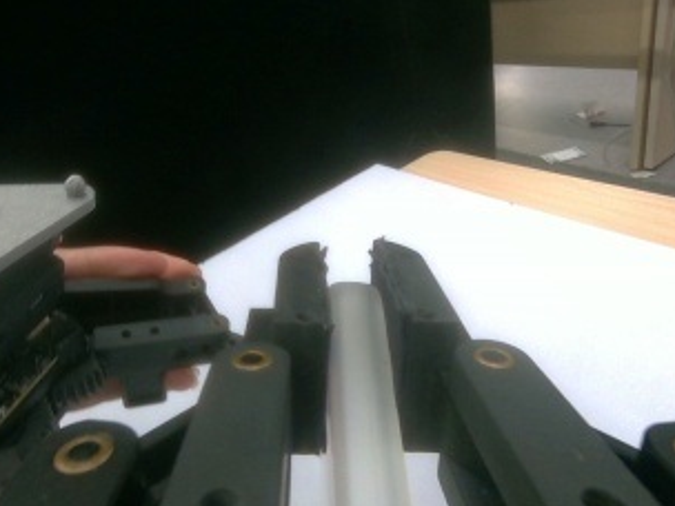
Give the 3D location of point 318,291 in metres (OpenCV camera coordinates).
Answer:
(-0.003, 0.007, 0.086)

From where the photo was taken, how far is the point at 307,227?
51.0 cm

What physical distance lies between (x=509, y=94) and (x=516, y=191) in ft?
7.367

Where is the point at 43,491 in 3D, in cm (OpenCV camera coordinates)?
(-3.1, 2.6, 4.9)

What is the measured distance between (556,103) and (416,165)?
1.947m

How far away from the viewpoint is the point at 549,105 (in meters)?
2.250

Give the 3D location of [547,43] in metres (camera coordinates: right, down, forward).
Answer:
(0.708, -0.711, 1.670)

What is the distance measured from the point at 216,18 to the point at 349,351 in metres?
1.095

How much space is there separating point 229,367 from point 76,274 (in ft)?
0.446

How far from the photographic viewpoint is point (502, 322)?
33.8 cm

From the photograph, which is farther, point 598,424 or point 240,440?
point 598,424

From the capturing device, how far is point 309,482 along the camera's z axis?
272 millimetres

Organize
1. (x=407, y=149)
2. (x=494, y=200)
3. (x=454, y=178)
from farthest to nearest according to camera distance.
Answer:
1. (x=407, y=149)
2. (x=454, y=178)
3. (x=494, y=200)

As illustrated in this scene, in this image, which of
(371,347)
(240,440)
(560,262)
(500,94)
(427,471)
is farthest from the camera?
(500,94)

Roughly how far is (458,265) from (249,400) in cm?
35.6

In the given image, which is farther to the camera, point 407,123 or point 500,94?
point 500,94

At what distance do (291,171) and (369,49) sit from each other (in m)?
0.424

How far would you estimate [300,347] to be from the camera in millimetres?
77

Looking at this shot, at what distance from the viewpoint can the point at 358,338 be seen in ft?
0.273

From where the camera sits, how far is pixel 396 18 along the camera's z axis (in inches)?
54.02

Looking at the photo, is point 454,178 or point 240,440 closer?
point 240,440

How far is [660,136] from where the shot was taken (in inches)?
62.38

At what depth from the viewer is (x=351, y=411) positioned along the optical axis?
72mm
